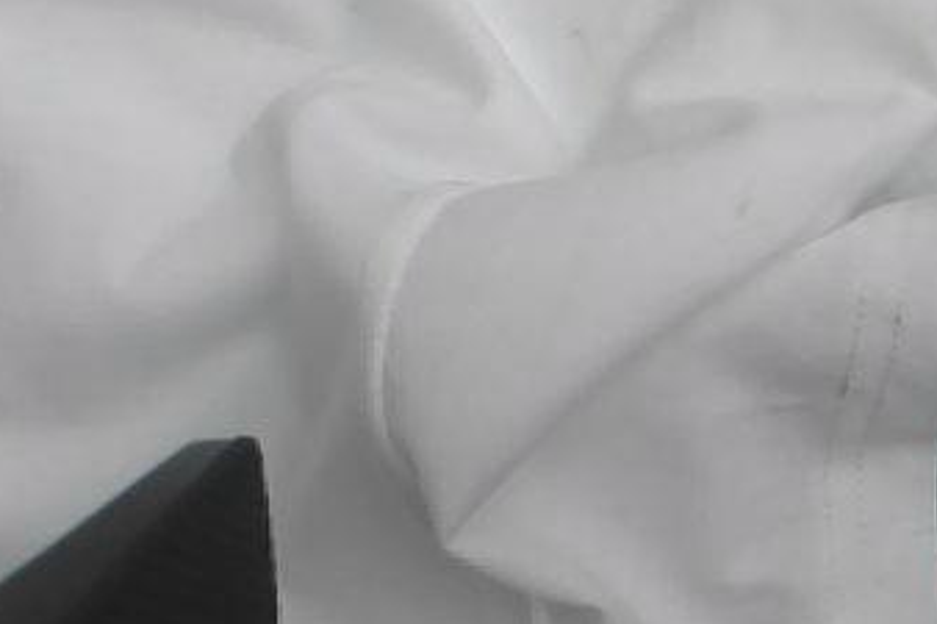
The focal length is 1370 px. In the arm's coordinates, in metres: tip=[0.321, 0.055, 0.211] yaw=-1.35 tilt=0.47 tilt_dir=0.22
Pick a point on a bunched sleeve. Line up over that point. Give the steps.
Bunched sleeve: at (730, 378)
Spot straight below the gripper: (645, 436)
Error right in the image ≈ 0.014 m
Error up in the image ≈ 0.010 m
Image right, in the arm's axes = (cos(yaw), sin(yaw)) = (cos(-1.35), sin(-1.35)) = (0.219, -0.976)
Image up, in the arm's axes = (-sin(yaw), cos(yaw)) = (0.976, 0.219)
Move = error right × image right + error up × image up = 0.014 × (0.219, -0.976) + 0.010 × (0.976, 0.219) = (0.013, -0.011) m
Goal = tip + move = (0.321, 0.055) + (0.013, -0.011) = (0.334, 0.044) m
Length of the move = √(0.013² + (-0.011)²) = 0.017 m
Lined up already (within 0.02 m)? 0.017 < 0.02, so yes
